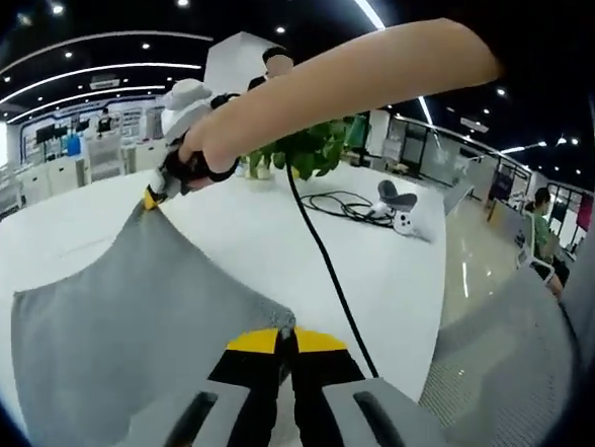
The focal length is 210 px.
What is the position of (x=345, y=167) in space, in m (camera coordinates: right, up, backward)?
(0.342, 0.398, -1.473)

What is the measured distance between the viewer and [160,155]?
2.15 m

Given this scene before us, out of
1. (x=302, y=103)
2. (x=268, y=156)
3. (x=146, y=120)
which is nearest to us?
(x=302, y=103)

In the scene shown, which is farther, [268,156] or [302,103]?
[268,156]

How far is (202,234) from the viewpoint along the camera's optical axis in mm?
404

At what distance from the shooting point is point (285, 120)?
15.4 cm

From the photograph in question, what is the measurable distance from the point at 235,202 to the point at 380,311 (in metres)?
0.47

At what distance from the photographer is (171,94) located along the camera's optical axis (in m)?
0.19

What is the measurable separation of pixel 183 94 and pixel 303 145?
483 millimetres

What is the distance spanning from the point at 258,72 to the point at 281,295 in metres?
3.56

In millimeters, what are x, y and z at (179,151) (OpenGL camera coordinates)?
(-138, 86, -216)

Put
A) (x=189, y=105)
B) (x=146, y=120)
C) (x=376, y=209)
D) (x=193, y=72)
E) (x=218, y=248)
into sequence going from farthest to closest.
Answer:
(x=193, y=72) > (x=146, y=120) > (x=376, y=209) > (x=218, y=248) > (x=189, y=105)

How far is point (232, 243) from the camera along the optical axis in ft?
1.29

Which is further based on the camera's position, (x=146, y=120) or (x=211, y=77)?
(x=211, y=77)

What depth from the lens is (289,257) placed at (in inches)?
14.97

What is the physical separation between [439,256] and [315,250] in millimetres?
339

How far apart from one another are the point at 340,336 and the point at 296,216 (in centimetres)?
35.6

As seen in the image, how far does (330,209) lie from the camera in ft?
2.08

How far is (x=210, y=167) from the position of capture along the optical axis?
20.7 cm

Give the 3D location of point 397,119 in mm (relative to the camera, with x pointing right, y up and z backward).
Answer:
(3006, 3168, -5436)

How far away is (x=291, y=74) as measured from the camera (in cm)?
13.3

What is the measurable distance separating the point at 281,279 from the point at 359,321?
134 millimetres

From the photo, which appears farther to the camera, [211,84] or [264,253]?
[211,84]
